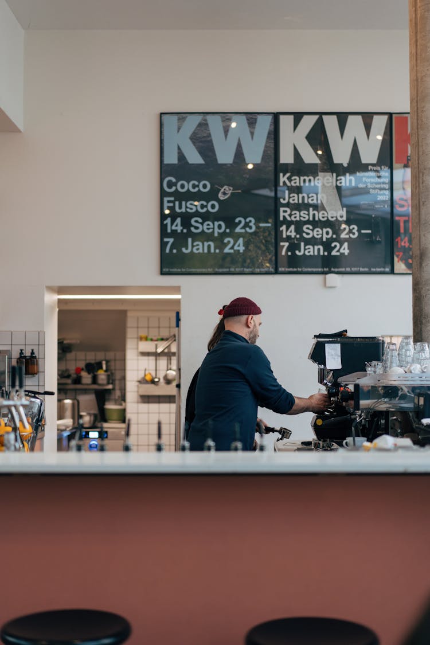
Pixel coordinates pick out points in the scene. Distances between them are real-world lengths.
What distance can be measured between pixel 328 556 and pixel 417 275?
2.20 metres

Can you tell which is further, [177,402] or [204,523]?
[177,402]

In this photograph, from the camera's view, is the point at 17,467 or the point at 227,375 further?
the point at 227,375

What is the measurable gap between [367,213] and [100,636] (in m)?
4.52

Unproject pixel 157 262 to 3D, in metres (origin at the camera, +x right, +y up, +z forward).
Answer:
(-0.46, 0.47, 5.69)

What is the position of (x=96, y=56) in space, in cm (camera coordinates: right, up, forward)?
(-96, 214, 577)

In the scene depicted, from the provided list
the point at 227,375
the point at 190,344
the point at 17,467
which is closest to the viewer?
the point at 17,467

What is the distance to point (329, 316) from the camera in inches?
225

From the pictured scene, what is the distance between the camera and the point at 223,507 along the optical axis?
236 cm

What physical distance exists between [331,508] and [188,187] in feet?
12.5

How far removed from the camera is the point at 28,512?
7.71ft

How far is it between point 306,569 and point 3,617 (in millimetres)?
1006

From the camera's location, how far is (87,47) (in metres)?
5.77

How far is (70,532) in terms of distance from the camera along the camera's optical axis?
7.72 ft

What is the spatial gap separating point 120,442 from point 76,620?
241 inches

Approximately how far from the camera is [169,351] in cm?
838

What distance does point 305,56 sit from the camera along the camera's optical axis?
580 cm

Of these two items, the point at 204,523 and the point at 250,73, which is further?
the point at 250,73

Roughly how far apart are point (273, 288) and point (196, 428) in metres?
2.48

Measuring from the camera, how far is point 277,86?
577 centimetres

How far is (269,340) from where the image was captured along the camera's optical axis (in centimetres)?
568

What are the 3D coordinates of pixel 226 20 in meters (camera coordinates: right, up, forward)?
(0.09, 2.38, 5.65)

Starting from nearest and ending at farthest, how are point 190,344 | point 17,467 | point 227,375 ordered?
1. point 17,467
2. point 227,375
3. point 190,344
